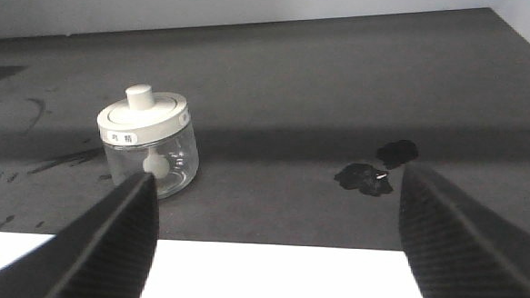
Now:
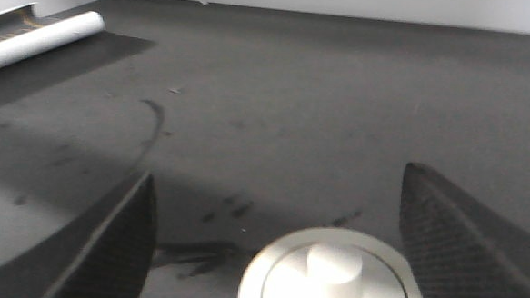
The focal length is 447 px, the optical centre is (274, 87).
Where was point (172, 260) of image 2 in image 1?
[64, 161]
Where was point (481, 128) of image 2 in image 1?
[264, 70]
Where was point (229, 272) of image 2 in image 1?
[101, 157]
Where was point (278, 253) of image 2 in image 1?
[117, 104]
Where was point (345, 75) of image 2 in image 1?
[182, 60]
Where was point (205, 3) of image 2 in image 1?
[68, 35]
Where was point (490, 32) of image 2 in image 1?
[285, 22]
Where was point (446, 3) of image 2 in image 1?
[254, 6]
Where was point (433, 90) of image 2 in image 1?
[240, 58]
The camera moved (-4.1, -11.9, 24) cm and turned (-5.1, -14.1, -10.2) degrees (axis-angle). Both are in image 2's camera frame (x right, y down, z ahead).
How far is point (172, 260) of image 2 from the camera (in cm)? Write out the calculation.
Same point in image 1: (64, 161)
Lens distortion: small
Corrected for the turn = (64, 161) rotated by (5.1, 14.1, 10.2) degrees = (182, 91)
Disparity in y = 91 - 260 = -169 px
Pixels from centre = 91 - 87 = 4 px
Depth = (focal length × move down - pixels from centre × move ahead) / disparity = (447 × (-11.9) - 4 × 24) / (-169) = (-5319.3 - 96) / (-169) = -5415.3 / (-169) = 32.0 cm
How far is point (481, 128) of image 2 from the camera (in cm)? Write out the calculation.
Same point in image 1: (264, 70)
Lens distortion: small
Corrected for the turn = (264, 70) rotated by (5.1, 14.1, 10.2) degrees = (383, 37)
Disparity in x = 383 - 481 = -98 px
Pixels from centre = 383 - 274 = 109 px
Depth = (focal length × move right - pixels from centre × move ahead) / disparity = (447 × (-4.1) - 109 × 24) / (-98) = (-1832.7 - 2616) / (-98) = -4448.7 / (-98) = 45.4 cm
